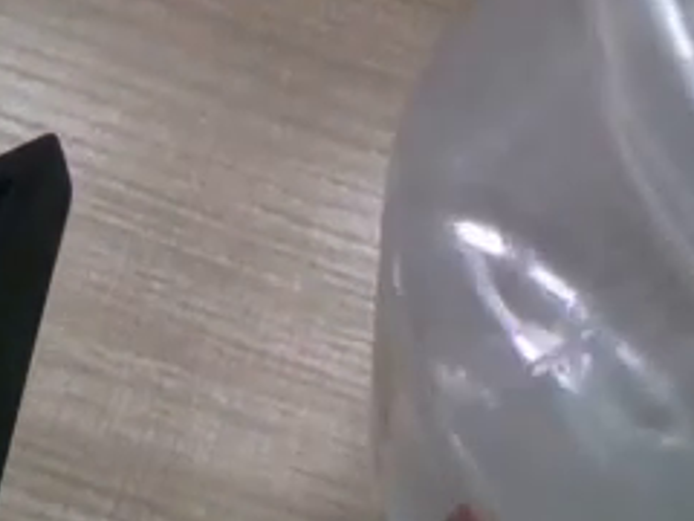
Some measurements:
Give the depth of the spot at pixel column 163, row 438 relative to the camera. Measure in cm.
Roughly 21.2 cm from the viewpoint.

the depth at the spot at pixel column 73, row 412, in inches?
8.4 in.

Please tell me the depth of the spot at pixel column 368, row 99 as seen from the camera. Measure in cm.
The camera is 23.5 cm from the spot at pixel column 368, row 99.

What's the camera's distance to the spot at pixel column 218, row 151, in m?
Depth: 0.231 m.

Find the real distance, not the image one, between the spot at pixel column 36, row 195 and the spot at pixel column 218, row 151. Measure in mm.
Just about 124 mm.

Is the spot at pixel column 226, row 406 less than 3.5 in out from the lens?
No

